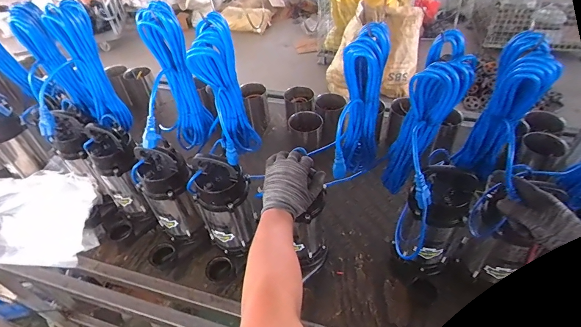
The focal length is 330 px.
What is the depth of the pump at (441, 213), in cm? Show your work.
Opposite edges: (452, 165), (417, 272)
Physical size: about 25.7 cm
Size in pixels = sqrt((452 - 417)^2 + (272 - 165)^2) = 113 px
Distance = focal length * physical size / size in pixels = 330 * 25.7 / 113 = 75.1 cm
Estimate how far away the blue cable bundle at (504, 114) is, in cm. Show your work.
Opposite edges: (544, 34), (475, 174)
Physical size: about 26.9 cm
Size in pixels = sqrt((544 - 475)^2 + (174 - 34)^2) = 156 px
Distance = focal length * physical size / size in pixels = 330 * 26.9 / 156 = 56.9 cm
